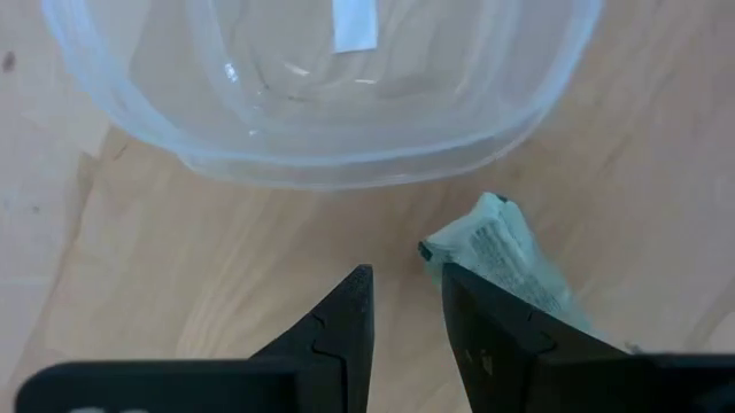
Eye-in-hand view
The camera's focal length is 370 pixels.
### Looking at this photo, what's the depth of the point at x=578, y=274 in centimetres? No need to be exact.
11 centimetres

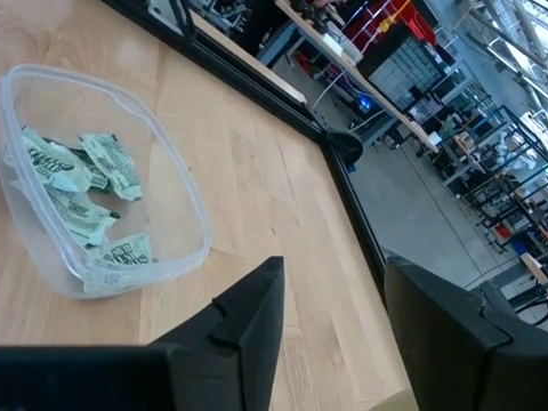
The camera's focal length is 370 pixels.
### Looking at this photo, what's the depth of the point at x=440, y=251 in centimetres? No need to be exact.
375 centimetres

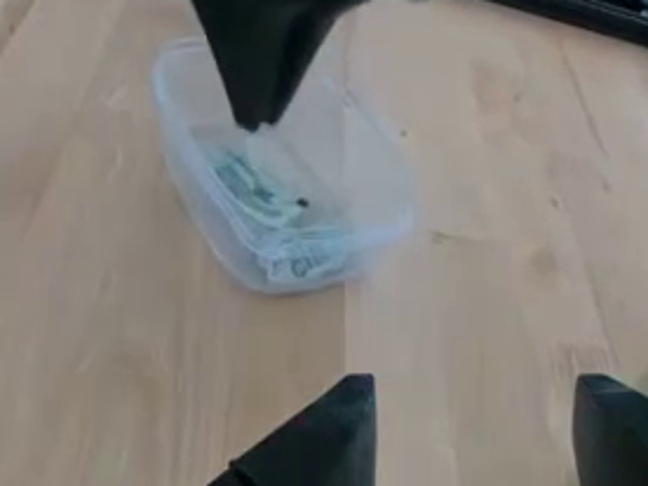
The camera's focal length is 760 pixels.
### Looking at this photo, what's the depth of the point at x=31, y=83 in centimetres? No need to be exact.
41 centimetres

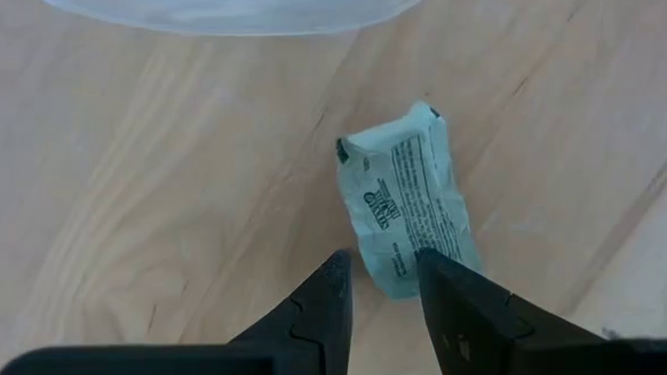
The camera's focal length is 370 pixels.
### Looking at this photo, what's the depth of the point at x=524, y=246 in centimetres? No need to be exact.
10 centimetres

